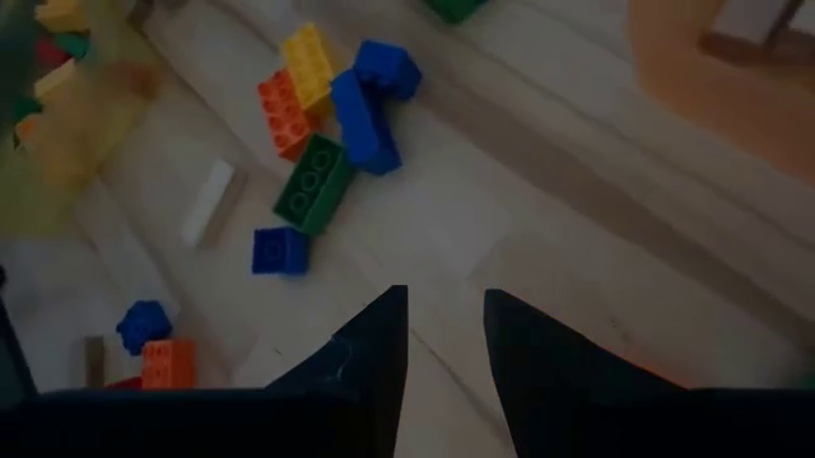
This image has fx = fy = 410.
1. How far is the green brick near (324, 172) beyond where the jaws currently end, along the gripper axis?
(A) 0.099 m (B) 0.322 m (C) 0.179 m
(C)
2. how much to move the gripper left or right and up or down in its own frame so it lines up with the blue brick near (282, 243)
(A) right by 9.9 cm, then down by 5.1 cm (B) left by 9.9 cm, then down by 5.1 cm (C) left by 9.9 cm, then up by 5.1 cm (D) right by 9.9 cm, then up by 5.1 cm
(B)
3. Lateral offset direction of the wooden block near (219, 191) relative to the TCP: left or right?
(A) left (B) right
(A)
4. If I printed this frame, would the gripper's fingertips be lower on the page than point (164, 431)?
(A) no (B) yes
(A)
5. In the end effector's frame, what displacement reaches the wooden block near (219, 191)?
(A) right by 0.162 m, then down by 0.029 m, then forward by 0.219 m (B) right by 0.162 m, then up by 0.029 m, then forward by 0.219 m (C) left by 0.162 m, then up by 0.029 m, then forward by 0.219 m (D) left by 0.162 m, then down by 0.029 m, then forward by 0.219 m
(D)
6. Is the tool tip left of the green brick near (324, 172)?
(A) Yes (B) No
(B)
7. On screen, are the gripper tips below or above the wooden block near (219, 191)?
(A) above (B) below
(B)
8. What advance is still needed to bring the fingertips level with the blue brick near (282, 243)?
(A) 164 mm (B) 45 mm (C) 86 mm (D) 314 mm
(A)
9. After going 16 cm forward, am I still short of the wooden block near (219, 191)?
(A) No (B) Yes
(B)
